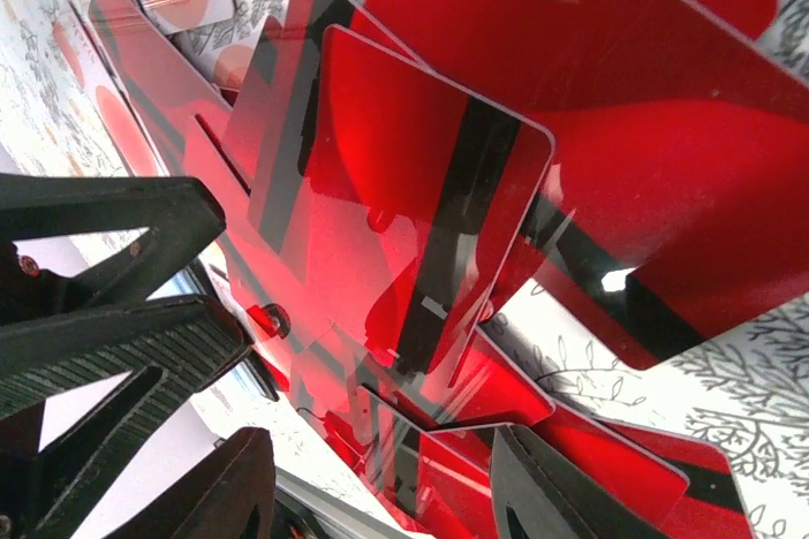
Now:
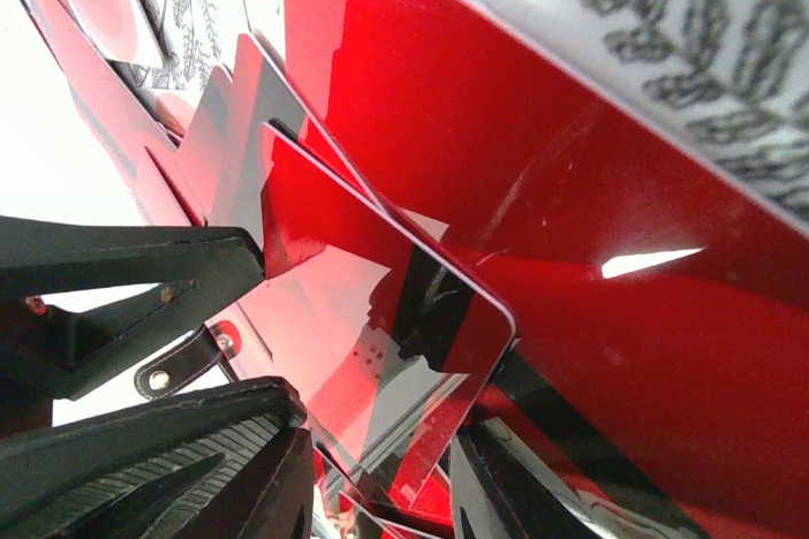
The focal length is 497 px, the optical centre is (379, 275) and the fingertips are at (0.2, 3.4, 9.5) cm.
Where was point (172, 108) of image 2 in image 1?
[230, 64]
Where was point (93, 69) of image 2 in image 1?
[150, 48]
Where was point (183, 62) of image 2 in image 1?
[252, 7]
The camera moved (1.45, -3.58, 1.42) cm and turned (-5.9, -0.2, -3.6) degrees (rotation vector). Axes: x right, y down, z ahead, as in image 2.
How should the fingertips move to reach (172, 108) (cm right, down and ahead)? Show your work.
Match in image 1: (230, 64)
Lens distortion: small
Without the rotation = (230, 64) rotated by (5.9, 0.2, 3.6) degrees = (240, -9)
Disparity in y = -9 - 108 = -117 px
Pixels from centre = -9 - 275 = -284 px
Depth = (focal length * move down - pixels from centre * move ahead) / disparity = (497 * (-3.58) - (-284) * 1.42) / (-117) = (-1779.26 - (-403.28)) / (-117) = -1375.98 / (-117) = 11.8 cm
Right of the camera = (x - centre x) * depth / focal length = (172 - 379) * 11.8 / 497 = -4.9 cm
Down from the camera = (y - centre y) * depth / focal length = (108 - 275) * 11.8 / 497 = -4.0 cm
Offset = (right, down, depth) - fingertips = (-4.9, -4.0, 11.8) - (0.2, 3.4, 9.5) = (-5.1, -7.4, 2.3) cm
Is that point where the fingertips would close? no
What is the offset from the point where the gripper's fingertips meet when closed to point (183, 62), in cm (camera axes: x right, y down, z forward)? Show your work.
Match in image 1: (252, 7)
Lens distortion: small
Without the rotation = (252, 7) rotated by (5.9, 0.2, 3.6) degrees = (265, -71)
Disparity in y = -71 - 62 = -133 px
Pixels from centre = -71 - 275 = -346 px
Depth = (focal length * move down - pixels from centre * move ahead) / disparity = (497 * (-3.58) - (-346) * 1.42) / (-133) = (-1779.26 - (-491.32)) / (-133) = -1287.94 / (-133) = 9.7 cm
Right of the camera = (x - centre x) * depth / focal length = (183 - 379) * 9.7 / 497 = -3.8 cm
Down from the camera = (y - centre y) * depth / focal length = (62 - 275) * 9.7 / 497 = -4.2 cm
Offset = (right, down, depth) - fingertips = (-3.8, -4.2, 9.7) - (0.2, 3.4, 9.5) = (-4.0, -7.6, 0.2) cm
Is that point where the fingertips would close? no
